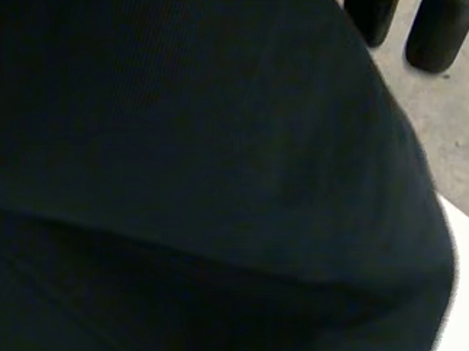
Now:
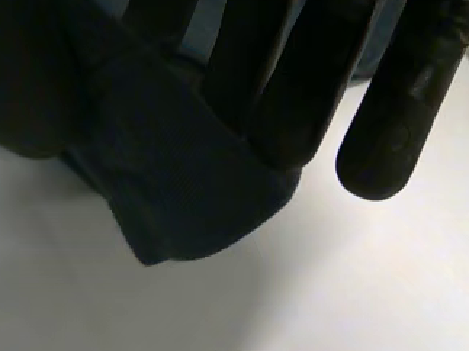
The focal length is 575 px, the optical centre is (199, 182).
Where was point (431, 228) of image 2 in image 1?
out of view
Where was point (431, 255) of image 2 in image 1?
out of view
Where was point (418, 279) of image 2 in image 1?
out of view
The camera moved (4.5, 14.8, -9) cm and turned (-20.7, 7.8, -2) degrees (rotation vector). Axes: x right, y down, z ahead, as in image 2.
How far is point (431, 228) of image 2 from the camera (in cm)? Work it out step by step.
Match in image 1: out of view, so can't triangulate
Estimated depth: about 33.5 cm
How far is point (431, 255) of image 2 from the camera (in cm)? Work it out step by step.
Match in image 1: out of view, so can't triangulate
Estimated depth: about 31.7 cm
